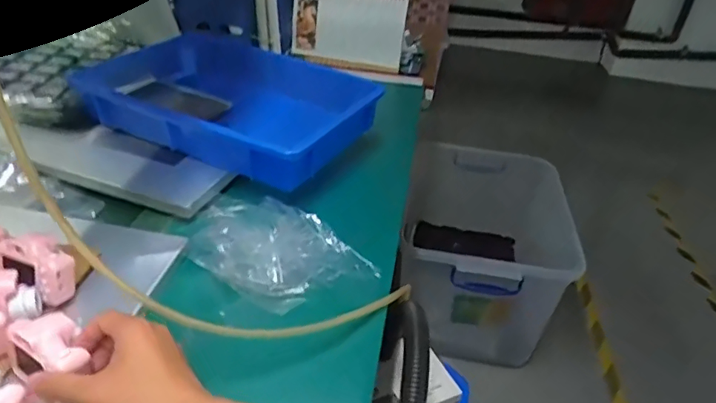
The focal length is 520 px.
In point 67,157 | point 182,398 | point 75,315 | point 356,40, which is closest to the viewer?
point 182,398

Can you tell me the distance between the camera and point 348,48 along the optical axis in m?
1.246

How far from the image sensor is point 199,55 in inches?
39.80

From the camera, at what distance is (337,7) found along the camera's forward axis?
120.2cm

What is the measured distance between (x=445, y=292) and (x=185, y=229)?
2.843 ft

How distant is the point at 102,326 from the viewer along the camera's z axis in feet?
1.436

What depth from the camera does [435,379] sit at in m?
0.786

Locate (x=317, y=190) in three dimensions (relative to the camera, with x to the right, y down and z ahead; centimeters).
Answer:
(-8.2, -2.3, 105.1)

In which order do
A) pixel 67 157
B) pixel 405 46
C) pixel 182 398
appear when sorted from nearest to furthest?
pixel 182 398, pixel 67 157, pixel 405 46

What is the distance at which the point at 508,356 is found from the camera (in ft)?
5.131

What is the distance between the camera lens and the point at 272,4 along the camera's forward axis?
99.3 centimetres

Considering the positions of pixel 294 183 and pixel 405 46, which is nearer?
pixel 294 183

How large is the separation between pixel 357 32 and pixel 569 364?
46.75 inches

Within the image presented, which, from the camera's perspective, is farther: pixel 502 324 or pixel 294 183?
pixel 502 324

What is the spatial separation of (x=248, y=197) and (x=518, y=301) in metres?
0.855

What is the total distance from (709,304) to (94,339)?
2.012 metres

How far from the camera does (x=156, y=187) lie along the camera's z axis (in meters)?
0.725

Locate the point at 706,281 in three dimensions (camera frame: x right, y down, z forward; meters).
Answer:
(1.331, 0.307, 1.984)

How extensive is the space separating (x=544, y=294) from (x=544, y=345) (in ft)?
1.153

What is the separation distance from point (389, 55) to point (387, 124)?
0.794ft

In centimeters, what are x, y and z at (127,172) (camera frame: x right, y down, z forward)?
(-33.1, -4.1, 74.6)

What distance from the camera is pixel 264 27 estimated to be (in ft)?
3.331

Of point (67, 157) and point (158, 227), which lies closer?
point (158, 227)
